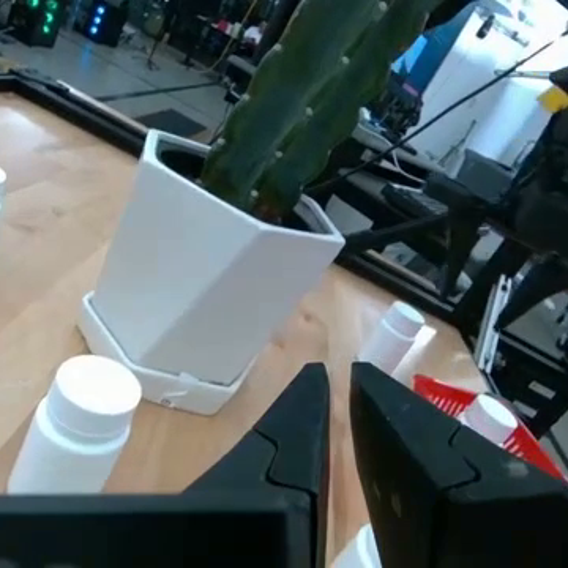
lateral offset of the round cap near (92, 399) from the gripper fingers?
8.9 centimetres to the left
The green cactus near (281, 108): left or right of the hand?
Left
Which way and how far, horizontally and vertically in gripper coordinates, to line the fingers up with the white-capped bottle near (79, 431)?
9.4 centimetres to the left, then 6.8 centimetres down
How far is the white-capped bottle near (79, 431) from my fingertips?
13.9 centimetres
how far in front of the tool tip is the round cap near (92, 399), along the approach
8.0 centimetres
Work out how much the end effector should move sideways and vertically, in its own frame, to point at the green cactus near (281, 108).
1.5 centimetres to the left, then 5.3 centimetres up
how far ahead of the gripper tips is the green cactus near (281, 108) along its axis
20.2 centimetres
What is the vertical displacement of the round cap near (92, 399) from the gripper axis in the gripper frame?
5.6 centimetres down
